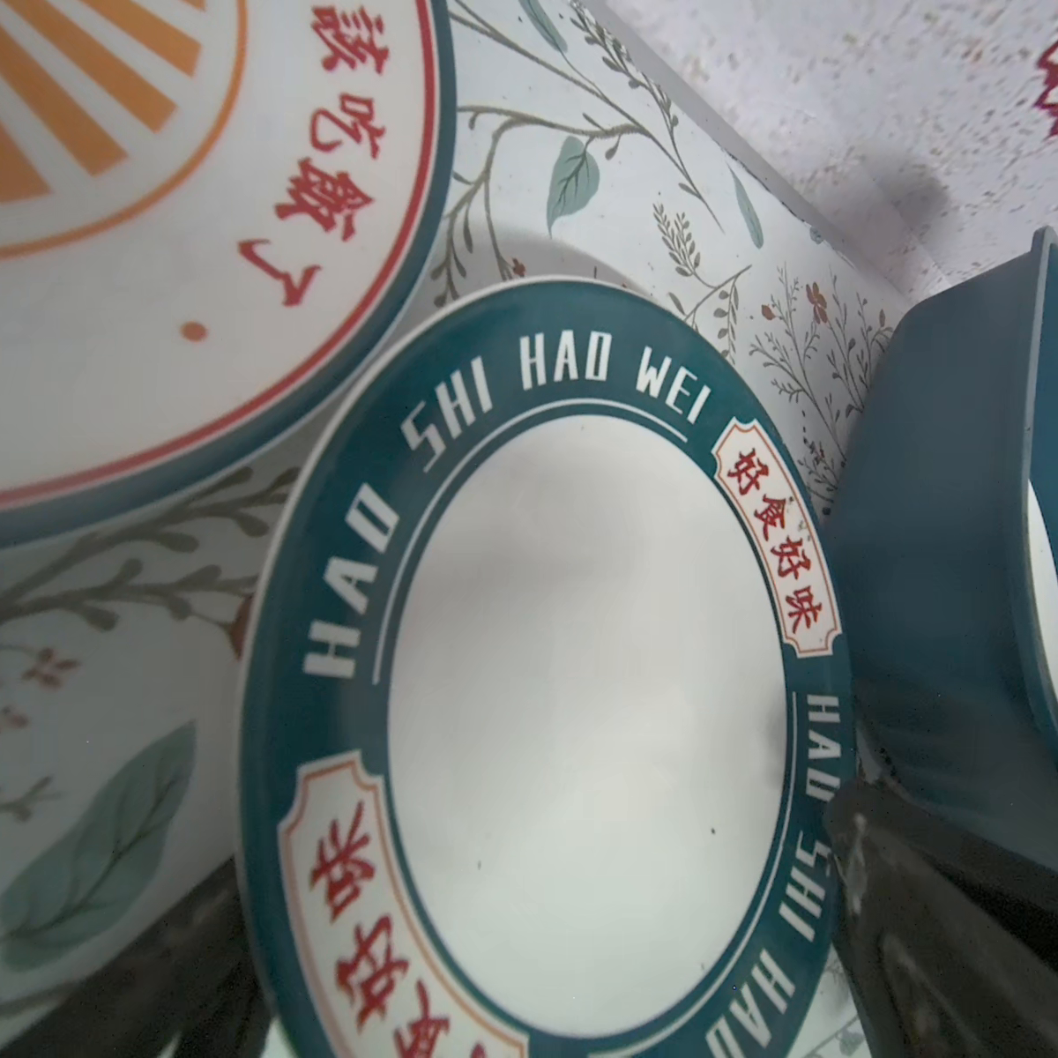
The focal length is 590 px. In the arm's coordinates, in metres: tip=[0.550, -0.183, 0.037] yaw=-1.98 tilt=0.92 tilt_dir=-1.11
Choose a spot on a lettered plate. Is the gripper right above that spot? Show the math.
Lettered plate: pixel (548, 762)
Going straight down, the gripper lands at: (478, 830)
Gap right in the picture ≈ 0.017 m
Gap up in the picture ≈ 0.009 m
Picture right, in the arm's axes = (cos(yaw), sin(yaw)) = (cos(-1.98), sin(-1.98)) = (-0.398, -0.917)
Picture up, in the arm's axes = (-sin(yaw), cos(yaw)) = (0.917, -0.398)
Move = gap right · picture right + gap up · picture up = 0.017 · (-0.398, -0.917) + 0.009 · (0.917, -0.398) = (0.001, -0.019) m
New position = tip + move = (0.550, -0.183) + (0.001, -0.019) = (0.551, -0.202) m
Length of the move = √(0.001² + (-0.019)²) = 0.019 m
Lined up (within 0.02 m)? 0.019 < 0.02, so yes
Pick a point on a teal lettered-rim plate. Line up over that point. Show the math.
Teal lettered-rim plate: pixel (325, 875)
Going straight down, the gripper lands at: (478, 830)
Gap right in the picture ≈ -0.032 m
Gap up in the picture ≈ 0.001 m
Picture right, in the arm's axes = (cos(yaw), sin(yaw)) = (cos(-1.98), sin(-1.98)) = (-0.398, -0.917)
Picture up, in the arm's axes = (-sin(yaw), cos(yaw)) = (0.917, -0.398)
Move = gap right · picture right + gap up · picture up = -0.032 · (-0.398, -0.917) + 0.001 · (0.917, -0.398) = (0.014, 0.029) m
New position = tip + move = (0.550, -0.183) + (0.014, 0.029) = (0.564, -0.154) m
Length of the move = √(0.014² + 0.029²) = 0.032 m
Lined up already (within 0.02 m)? 0.032 ≥ 0.02, so no
